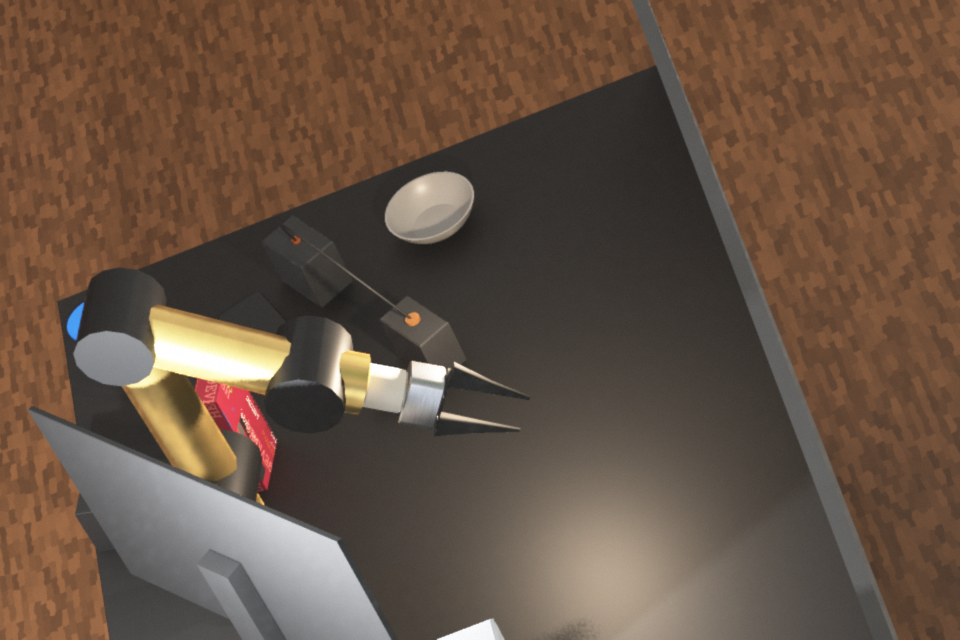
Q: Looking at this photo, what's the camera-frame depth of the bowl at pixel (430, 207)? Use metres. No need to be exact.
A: 5.0 metres
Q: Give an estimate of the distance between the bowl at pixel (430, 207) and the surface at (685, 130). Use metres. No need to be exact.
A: 0.7 metres
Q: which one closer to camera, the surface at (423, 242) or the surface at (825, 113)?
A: the surface at (423, 242)
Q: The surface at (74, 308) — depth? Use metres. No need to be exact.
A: 5.1 metres
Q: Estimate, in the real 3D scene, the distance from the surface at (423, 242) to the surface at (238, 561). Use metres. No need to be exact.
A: 0.8 metres
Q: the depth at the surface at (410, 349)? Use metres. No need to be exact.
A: 4.7 metres
